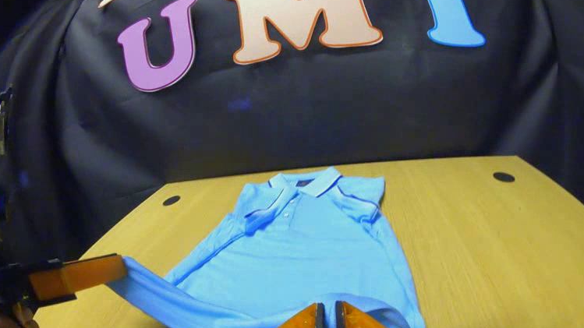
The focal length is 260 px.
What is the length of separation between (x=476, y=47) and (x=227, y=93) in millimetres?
670

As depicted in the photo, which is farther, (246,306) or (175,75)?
(175,75)

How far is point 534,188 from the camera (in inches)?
13.29

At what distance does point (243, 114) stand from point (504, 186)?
640 mm

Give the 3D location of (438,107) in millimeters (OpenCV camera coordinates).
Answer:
(358, -176, 540)

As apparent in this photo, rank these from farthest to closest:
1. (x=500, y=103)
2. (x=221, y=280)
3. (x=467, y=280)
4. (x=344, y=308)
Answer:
1. (x=500, y=103)
2. (x=221, y=280)
3. (x=467, y=280)
4. (x=344, y=308)

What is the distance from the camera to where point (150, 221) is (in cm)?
54.4

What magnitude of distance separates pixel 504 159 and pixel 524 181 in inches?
6.07

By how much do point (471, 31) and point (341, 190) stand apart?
0.605 m

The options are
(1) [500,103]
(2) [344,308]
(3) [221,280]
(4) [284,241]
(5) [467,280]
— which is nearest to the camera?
(2) [344,308]

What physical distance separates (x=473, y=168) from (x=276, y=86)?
0.525 m

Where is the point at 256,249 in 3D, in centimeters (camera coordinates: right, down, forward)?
(-5.8, 14.6, 35.9)

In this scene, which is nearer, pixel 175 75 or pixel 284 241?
pixel 284 241

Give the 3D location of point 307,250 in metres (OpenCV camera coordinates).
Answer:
(0.020, 0.140, 0.338)

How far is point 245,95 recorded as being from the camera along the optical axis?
607 mm

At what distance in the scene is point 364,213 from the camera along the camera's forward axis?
379 millimetres

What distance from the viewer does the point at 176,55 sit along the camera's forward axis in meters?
0.560

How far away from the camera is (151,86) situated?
0.602 m

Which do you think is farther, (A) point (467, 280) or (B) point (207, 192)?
(B) point (207, 192)

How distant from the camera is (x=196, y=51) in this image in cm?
56.4

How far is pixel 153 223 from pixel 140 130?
1.107 ft

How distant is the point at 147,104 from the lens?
630 millimetres

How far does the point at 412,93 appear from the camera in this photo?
54.1 centimetres
